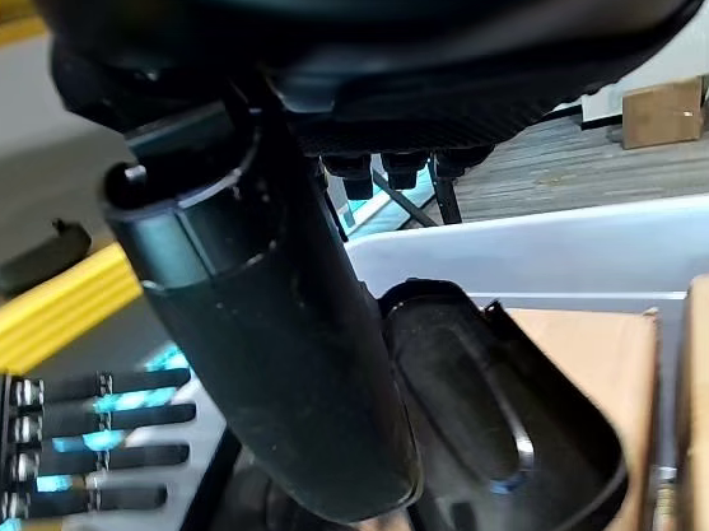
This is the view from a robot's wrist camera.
Which is closer to the camera if you compare the point at (x=332, y=450) and the point at (x=327, y=75)?
Weighing the point at (x=332, y=450) against the point at (x=327, y=75) for camera distance, the nearer is the point at (x=327, y=75).

Let me know the depth of the point at (x=284, y=248). (Unit: inches)
The point at (x=284, y=248) sits 2.2 inches from the camera.

The point at (x=365, y=353) from the point at (x=332, y=450), distance? (Unit: inches)
The distance separating the point at (x=365, y=353) and the point at (x=332, y=450) is roughly 0.8 inches.

Where along the depth axis is the point at (x=365, y=353), counting from the camera? (Unit: inches)
The range from the camera to the point at (x=365, y=353) is 2.8 inches.

Distance, the point at (x=284, y=248) to the point at (x=327, y=75)? (Unit: inches)
Measured in 3D, the distance from the point at (x=284, y=248) to the point at (x=327, y=75) is 0.9 inches.

Where along the depth axis is the point at (x=519, y=80), counting from the camera? (Unit: inches)
In this image, the depth of the point at (x=519, y=80) is roughly 2.0 inches.

